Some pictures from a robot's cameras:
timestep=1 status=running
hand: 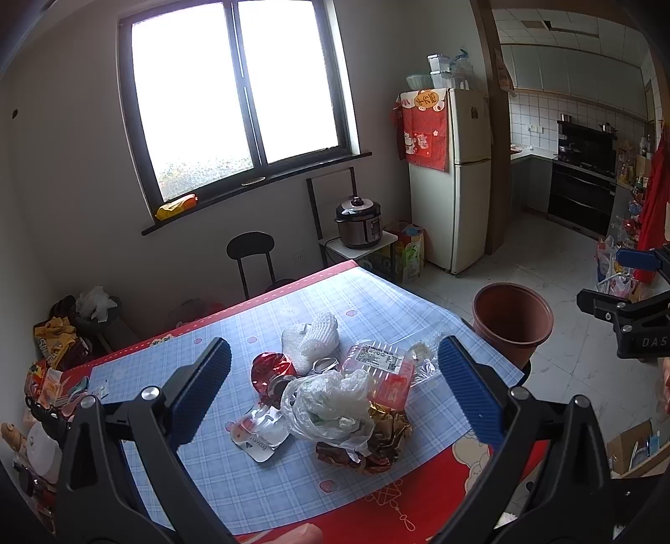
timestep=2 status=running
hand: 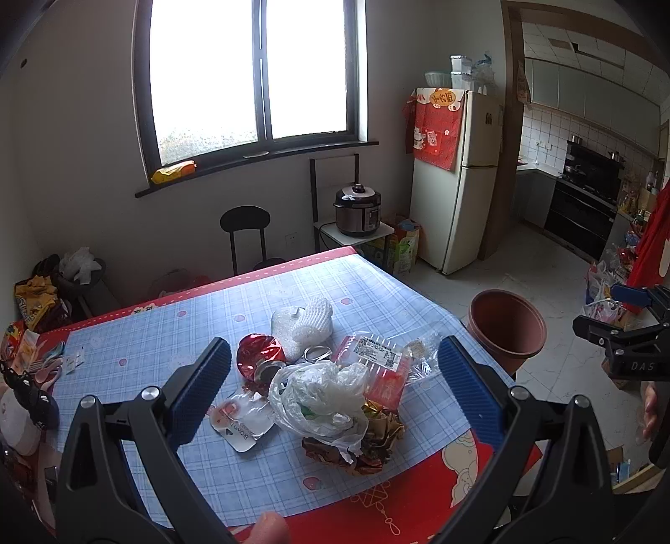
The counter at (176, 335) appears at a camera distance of 54.6cm.
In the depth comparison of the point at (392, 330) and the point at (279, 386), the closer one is the point at (279, 386).
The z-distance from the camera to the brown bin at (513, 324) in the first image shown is 69.6cm.
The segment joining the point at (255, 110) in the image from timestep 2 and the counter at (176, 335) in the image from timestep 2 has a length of 133.1cm.
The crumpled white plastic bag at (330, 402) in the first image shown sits 34.5cm from the camera.
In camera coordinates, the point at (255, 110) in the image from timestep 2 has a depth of 127.7cm.
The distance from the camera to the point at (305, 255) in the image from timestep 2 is 185.7cm.
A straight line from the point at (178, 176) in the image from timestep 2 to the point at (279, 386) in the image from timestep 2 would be 122.4cm long.
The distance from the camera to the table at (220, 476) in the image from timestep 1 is 32.4cm.
